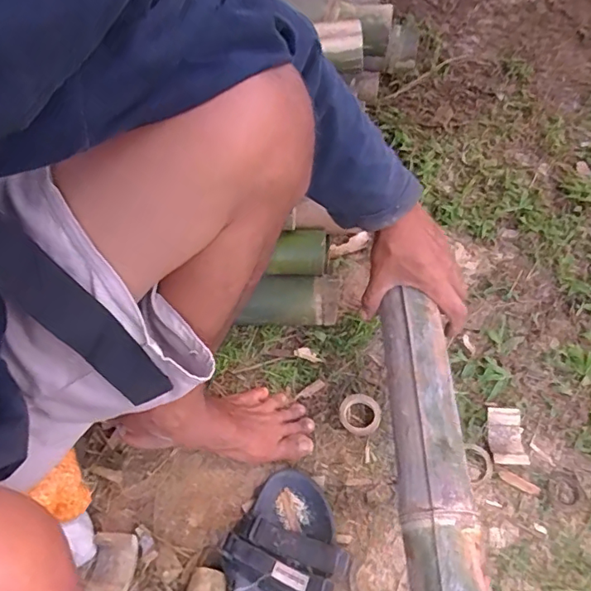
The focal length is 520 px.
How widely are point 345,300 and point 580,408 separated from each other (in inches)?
13.95

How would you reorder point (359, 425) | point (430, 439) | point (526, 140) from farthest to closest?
1. point (526, 140)
2. point (359, 425)
3. point (430, 439)

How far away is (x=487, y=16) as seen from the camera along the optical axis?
3.639 ft

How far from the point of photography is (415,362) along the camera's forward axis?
51.2 centimetres

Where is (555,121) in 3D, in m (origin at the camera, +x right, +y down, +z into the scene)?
(0.466, -0.312, 0.923)

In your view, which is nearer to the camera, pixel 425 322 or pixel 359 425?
pixel 425 322

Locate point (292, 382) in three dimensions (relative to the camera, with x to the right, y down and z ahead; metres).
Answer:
(-0.004, 0.124, 0.730)

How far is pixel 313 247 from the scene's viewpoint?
2.388 feet

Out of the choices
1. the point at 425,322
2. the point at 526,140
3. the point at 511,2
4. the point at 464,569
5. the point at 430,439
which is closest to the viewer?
the point at 464,569

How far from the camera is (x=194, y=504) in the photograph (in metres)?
0.654

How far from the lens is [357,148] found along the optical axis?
0.479 meters

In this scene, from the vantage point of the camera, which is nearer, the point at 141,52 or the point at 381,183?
the point at 141,52

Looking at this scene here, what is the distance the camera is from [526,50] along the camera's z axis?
42.62 inches

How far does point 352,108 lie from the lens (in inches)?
17.91

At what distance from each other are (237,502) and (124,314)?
1.255ft

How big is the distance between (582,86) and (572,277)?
44.5 centimetres

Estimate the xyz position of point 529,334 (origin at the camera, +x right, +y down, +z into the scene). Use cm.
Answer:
(34.3, 5.8, 75.7)

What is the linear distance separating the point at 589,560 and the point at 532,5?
108.5cm

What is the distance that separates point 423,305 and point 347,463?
24.8 cm

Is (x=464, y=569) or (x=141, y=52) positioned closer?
(x=141, y=52)

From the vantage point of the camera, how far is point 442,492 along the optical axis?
1.446 ft

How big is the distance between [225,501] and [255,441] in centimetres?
8.4

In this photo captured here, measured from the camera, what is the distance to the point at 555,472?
657 mm
